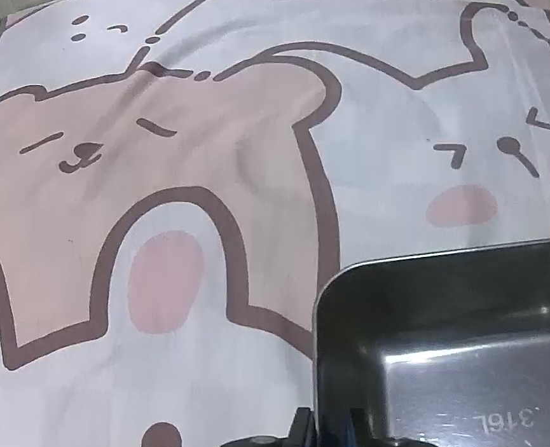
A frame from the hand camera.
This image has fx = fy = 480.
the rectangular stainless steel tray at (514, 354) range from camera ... 18.3 cm
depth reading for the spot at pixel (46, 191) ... 30.2 cm
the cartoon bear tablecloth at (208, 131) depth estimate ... 31.9 cm
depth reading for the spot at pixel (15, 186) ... 31.0 cm
